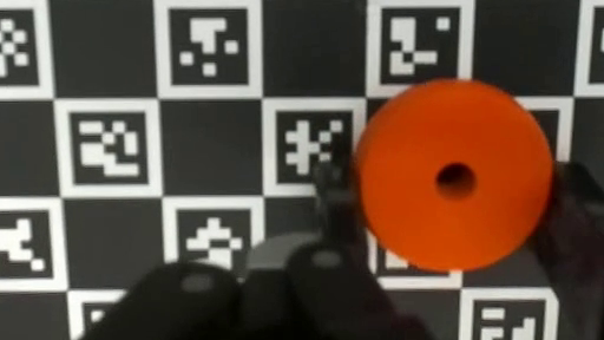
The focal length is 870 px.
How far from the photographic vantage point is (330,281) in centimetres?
12.2

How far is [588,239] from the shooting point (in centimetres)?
14.6

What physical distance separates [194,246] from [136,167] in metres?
0.020

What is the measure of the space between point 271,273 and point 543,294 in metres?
0.071

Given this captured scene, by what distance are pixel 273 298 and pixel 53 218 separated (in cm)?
6.4

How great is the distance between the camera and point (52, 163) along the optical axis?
16.7 cm

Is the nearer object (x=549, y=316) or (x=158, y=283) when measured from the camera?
(x=158, y=283)

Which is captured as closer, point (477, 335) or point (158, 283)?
point (158, 283)

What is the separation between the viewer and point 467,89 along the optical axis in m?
0.154

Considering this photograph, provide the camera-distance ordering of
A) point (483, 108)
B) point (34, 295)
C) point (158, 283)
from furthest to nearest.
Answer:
1. point (34, 295)
2. point (483, 108)
3. point (158, 283)

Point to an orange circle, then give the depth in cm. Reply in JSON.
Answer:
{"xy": [455, 136], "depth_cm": 15.6}

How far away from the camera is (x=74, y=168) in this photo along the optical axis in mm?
168

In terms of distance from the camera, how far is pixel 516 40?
16.1 cm

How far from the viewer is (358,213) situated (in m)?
0.145

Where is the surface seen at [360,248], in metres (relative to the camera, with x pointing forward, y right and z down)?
(0.134, 0.009, 0.012)

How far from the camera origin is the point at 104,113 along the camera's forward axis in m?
0.164

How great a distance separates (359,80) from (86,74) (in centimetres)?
5.1

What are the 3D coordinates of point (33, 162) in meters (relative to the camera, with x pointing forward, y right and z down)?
(0.167, -0.052, -0.002)
